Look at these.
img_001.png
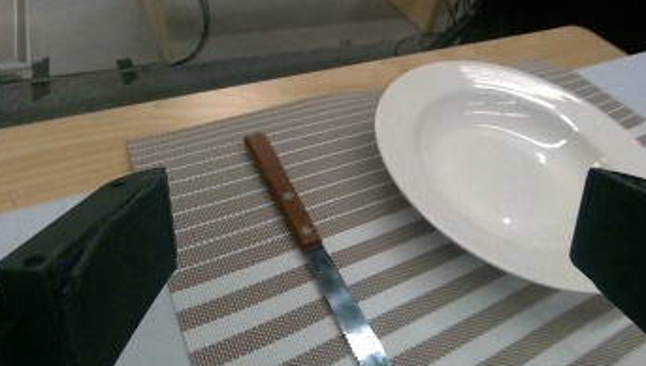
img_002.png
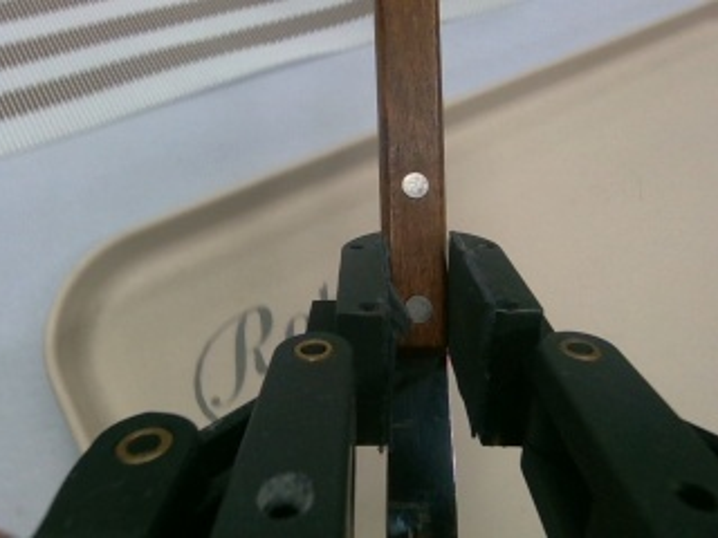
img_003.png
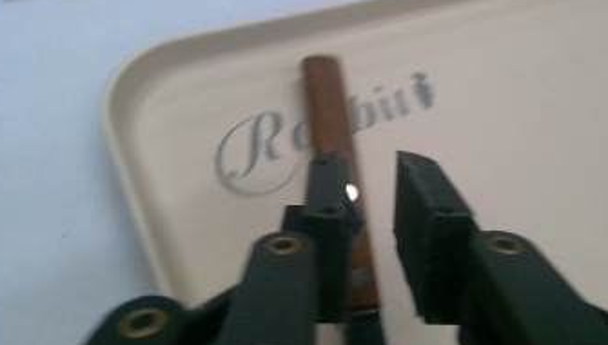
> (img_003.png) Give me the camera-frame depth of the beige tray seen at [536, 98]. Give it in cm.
18.3 cm.
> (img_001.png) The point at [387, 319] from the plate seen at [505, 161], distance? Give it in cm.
16.9 cm.
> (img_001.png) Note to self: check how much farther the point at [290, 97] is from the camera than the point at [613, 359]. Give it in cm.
14.4 cm.
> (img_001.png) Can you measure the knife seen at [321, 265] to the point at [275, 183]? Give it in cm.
6.3 cm.
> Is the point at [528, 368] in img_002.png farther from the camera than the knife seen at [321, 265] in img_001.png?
No.
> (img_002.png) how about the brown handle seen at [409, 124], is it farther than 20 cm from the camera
No.
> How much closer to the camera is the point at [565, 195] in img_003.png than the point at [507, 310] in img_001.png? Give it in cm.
8.2 cm.
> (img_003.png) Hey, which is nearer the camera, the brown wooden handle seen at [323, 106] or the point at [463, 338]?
The point at [463, 338].
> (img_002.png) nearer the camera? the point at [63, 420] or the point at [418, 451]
The point at [418, 451].
